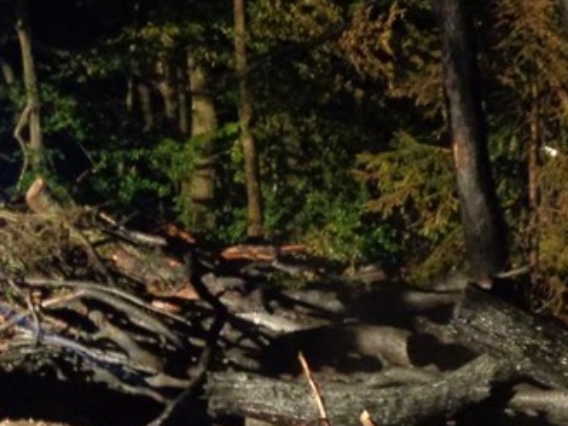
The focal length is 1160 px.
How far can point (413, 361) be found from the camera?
5928mm

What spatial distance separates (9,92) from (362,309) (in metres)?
8.11

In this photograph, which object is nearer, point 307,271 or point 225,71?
point 307,271

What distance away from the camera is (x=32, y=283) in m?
7.50

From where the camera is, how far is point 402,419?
16.9 ft

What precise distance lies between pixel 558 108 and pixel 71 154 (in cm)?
717

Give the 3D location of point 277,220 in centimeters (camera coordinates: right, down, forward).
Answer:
(-6, 8, 1217)

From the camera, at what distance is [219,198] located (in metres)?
13.2

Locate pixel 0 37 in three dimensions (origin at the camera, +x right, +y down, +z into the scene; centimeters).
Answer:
(-330, -204, 1408)

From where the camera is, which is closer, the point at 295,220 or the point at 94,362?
the point at 94,362

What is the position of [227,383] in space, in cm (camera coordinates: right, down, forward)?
(-29, 88, 597)

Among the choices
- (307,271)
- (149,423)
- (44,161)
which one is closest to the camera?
(149,423)

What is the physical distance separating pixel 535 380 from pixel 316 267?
3.20 m

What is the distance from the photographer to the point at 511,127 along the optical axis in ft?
30.9

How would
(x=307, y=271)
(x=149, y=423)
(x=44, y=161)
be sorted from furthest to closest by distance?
(x=44, y=161) → (x=307, y=271) → (x=149, y=423)

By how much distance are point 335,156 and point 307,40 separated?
1.29 m

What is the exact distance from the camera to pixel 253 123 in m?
11.7

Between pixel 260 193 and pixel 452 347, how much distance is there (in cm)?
613

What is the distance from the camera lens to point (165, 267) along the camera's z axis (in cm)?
776

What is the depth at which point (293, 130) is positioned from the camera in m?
11.7

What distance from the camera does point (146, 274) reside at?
7902mm

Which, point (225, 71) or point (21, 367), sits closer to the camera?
point (21, 367)

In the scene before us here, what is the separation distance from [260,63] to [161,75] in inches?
119
